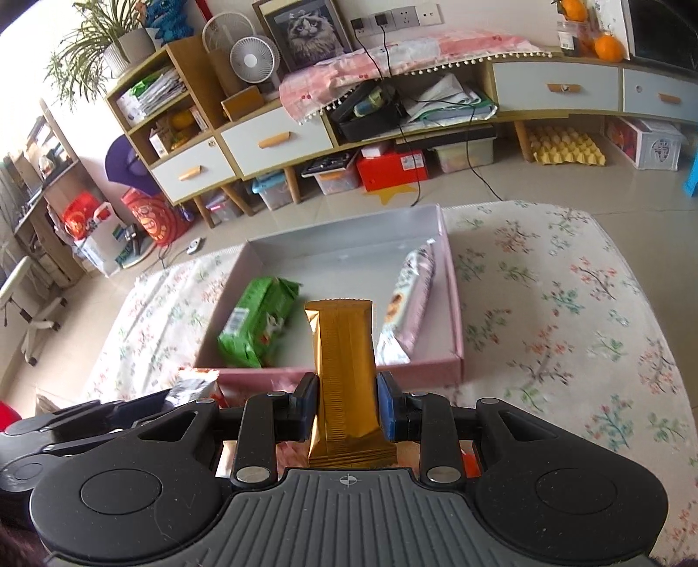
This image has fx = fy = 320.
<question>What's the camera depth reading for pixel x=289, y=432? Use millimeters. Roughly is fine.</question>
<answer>Somewhere near 91 mm.</answer>
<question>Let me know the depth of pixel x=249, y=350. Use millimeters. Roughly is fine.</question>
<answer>Roughly 300 mm.</answer>
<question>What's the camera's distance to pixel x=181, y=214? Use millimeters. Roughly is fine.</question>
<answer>It's 1390 mm away.</answer>
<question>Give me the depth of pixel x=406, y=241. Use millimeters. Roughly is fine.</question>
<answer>It's 380 mm away.</answer>
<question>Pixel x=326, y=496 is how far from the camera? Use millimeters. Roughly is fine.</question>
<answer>Maybe 51 mm.</answer>
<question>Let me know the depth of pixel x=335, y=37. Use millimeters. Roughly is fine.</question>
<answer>875 mm or so.</answer>
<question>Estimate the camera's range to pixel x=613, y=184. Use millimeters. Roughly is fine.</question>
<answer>The depth is 752 mm.</answer>
